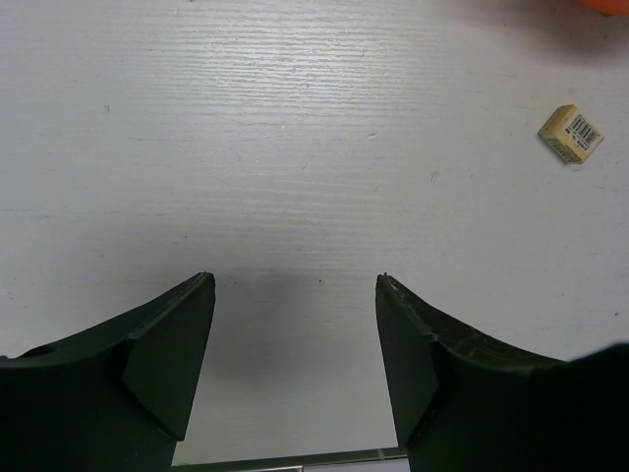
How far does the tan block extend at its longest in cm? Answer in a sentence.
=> I'd say 3.5 cm.
